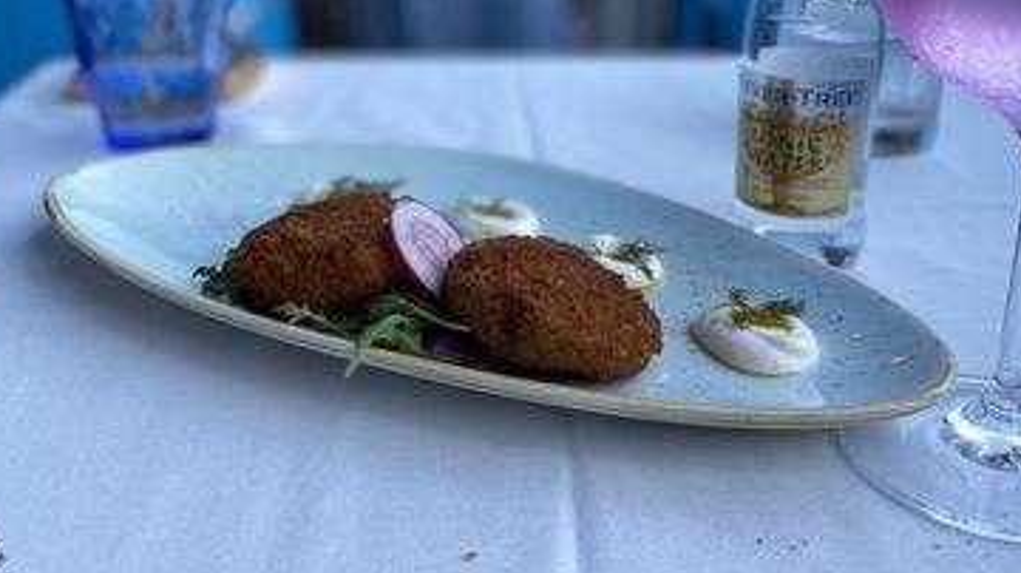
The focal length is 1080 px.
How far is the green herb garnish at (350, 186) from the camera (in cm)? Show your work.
Opposite edges: (312, 190), (404, 183)
Physical size ~ 5.7 cm
Apparent size = sqrt((404 - 312)**2 + (190 - 183)**2) = 92 px
Depth = focal length * physical size / apparent size = 1080 * 5.7 / 92 = 66.9 cm
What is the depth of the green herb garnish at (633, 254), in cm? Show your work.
Opposite edges: (601, 247), (660, 264)
Physical size ~ 3.2 cm
Apparent size = sqrt((660 - 601)**2 + (264 - 247)**2) = 61 px
Depth = focal length * physical size / apparent size = 1080 * 3.2 / 61 = 56.7 cm
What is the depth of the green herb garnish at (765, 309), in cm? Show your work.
Opposite edges: (726, 302), (802, 316)
Physical size ~ 3.6 cm
Apparent size = sqrt((802 - 726)**2 + (316 - 302)**2) = 77 px
Depth = focal length * physical size / apparent size = 1080 * 3.6 / 77 = 50.5 cm
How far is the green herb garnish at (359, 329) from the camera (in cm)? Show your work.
Opposite edges: (202, 291), (465, 330)
Physical size ~ 12.2 cm
Apparent size = sqrt((465 - 202)**2 + (330 - 291)**2) = 266 px
Depth = focal length * physical size / apparent size = 1080 * 12.2 / 266 = 49.5 cm
